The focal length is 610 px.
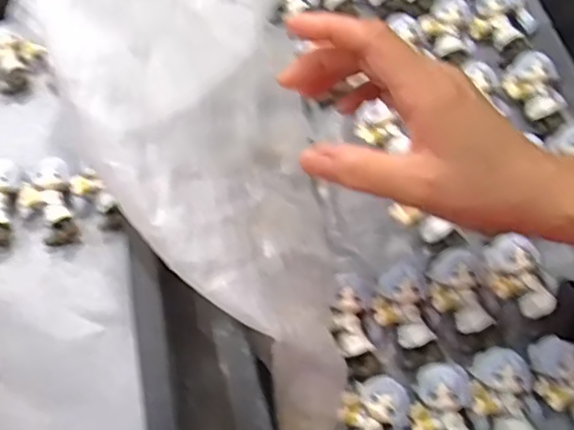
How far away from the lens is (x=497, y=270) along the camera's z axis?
41.7 centimetres

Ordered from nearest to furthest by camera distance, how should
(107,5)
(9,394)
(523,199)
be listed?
(523,199) → (107,5) → (9,394)

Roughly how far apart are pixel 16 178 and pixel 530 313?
0.355 m

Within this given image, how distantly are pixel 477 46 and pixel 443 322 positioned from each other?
217 mm

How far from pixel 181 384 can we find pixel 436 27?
32.5 cm

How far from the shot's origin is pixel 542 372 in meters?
0.395

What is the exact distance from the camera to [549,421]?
39.4 centimetres

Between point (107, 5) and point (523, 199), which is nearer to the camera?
point (523, 199)

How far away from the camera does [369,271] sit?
433 millimetres

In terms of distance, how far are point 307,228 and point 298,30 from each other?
0.439 ft

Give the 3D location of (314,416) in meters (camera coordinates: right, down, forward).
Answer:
(0.013, 0.115, 0.366)

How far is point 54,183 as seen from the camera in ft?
1.388

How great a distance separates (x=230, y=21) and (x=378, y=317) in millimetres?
219

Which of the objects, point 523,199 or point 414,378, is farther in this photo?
point 414,378

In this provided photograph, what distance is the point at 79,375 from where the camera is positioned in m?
0.395

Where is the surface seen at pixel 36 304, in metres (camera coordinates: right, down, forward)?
(-0.174, 0.061, 0.410)

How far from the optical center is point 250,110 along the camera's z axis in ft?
1.298

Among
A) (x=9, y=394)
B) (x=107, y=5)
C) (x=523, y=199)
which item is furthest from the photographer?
(x=9, y=394)

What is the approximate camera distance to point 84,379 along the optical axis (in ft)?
1.292

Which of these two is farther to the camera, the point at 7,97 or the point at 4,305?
the point at 7,97

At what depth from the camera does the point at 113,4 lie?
34.0cm

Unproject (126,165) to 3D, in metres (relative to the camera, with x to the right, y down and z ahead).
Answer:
(-0.085, -0.027, 0.314)

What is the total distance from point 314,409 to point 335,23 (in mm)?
217
